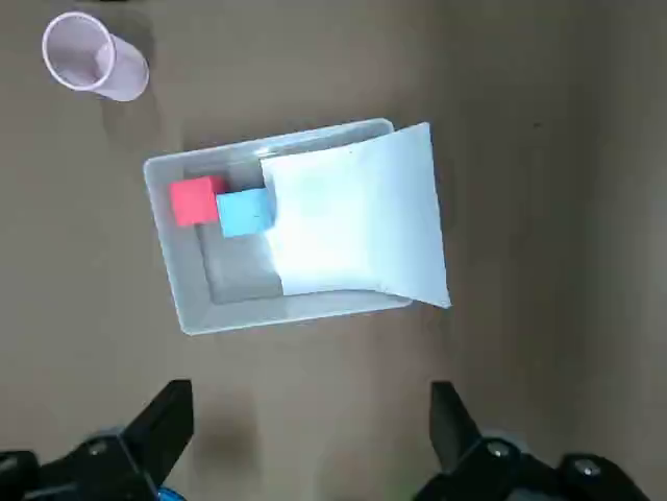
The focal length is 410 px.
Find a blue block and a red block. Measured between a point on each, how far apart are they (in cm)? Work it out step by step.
Blue block: pixel (244, 211), depth ≈ 56.2 cm
Red block: pixel (193, 195), depth ≈ 55.9 cm
Difference in the image plane ≈ 7.4 cm
Depth difference = 56.2 - 55.9 = 0.3 cm
Straight-line distance = √(difference in the image plane² + depth difference²) = √(7.4² + 0.3²) = 7.4 cm
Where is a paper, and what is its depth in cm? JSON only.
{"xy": [357, 227], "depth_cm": 61.7}
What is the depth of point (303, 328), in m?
0.65
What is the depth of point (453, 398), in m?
0.12
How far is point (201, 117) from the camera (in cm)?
59.8
